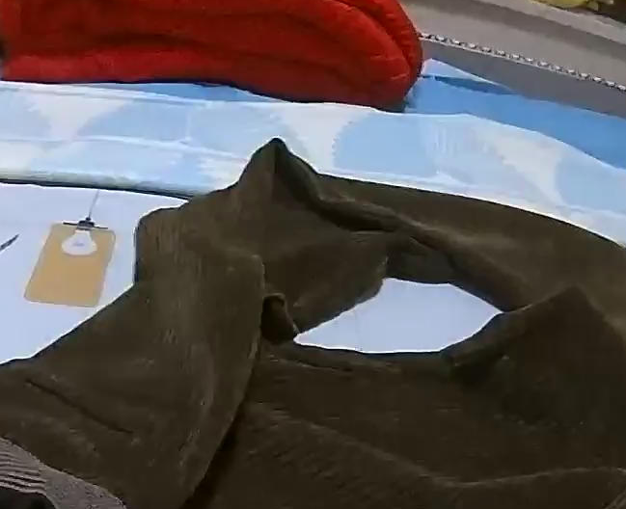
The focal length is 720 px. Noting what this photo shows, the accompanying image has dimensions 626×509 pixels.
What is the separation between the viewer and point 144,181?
0.78 meters

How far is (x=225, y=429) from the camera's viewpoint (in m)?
0.41

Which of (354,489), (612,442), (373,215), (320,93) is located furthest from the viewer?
(320,93)

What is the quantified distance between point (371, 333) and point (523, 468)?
16.8cm

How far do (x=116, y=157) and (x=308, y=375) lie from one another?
0.44 meters

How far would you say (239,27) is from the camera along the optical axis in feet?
3.23

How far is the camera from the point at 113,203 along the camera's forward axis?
28.85 inches

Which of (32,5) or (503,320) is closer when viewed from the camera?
(503,320)

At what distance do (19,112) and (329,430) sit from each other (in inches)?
26.15

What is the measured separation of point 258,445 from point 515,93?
1.10 meters

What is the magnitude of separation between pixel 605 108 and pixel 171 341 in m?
1.25

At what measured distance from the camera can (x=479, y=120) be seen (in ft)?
3.70

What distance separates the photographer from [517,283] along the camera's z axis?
66.5 cm

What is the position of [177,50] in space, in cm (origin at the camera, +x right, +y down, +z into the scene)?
(-18.6, -29.9, 100.4)

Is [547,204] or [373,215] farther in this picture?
[547,204]

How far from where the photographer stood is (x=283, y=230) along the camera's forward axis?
600mm

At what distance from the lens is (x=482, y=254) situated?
69.3cm

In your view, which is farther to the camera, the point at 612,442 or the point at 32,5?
the point at 32,5

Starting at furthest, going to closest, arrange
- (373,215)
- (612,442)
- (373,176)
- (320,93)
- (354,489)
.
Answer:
1. (320,93)
2. (373,176)
3. (373,215)
4. (612,442)
5. (354,489)

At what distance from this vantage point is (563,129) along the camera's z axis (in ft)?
4.07

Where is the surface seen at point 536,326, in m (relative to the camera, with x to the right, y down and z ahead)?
(0.168, 0.049, 0.518)

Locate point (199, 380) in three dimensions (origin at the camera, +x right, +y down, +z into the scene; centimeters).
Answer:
(-7.3, 8.0, 45.3)

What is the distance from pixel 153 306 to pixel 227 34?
22.82 inches
